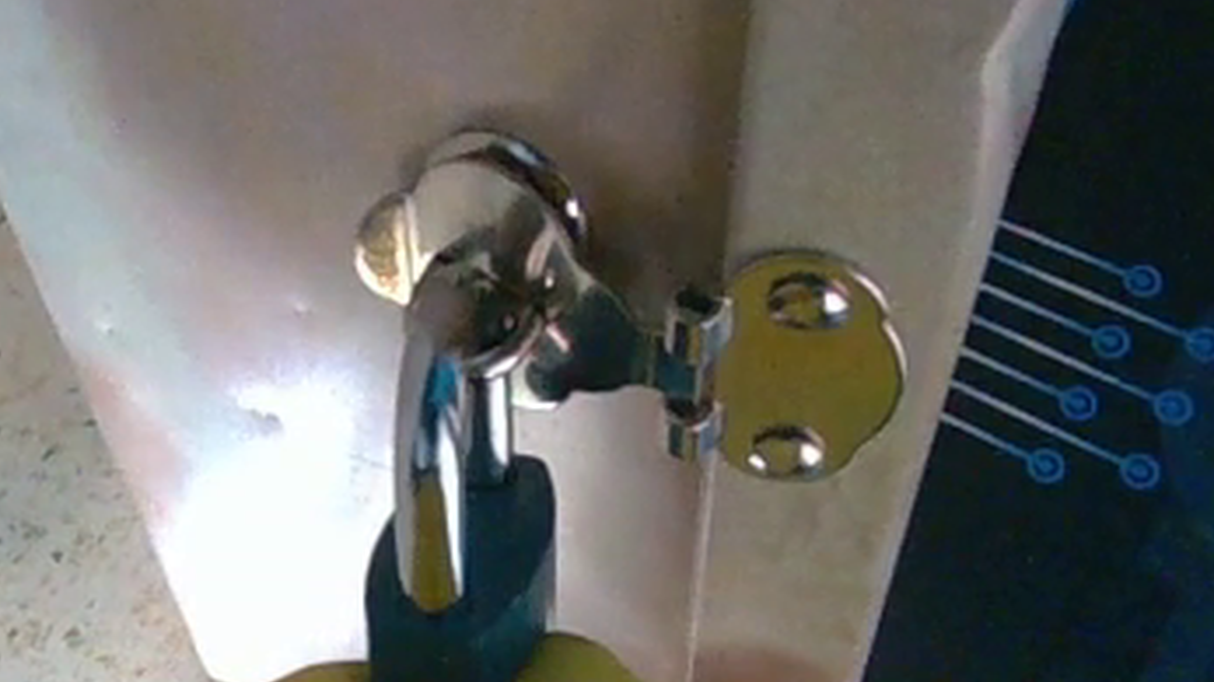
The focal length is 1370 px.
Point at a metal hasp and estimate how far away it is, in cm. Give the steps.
Position in the image: (774, 375)
Edges: (367, 217), (892, 410)
Span in pixels = sqrt((892 - 367)^2 + (410 - 217)^2) = 559 px
True span: about 3.8 cm
Depth = focal length * true span / span in pixels = 1370 * 3.8 / 559 = 9.3 cm
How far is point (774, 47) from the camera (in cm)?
7.4
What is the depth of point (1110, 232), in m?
0.718
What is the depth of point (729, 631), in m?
0.115
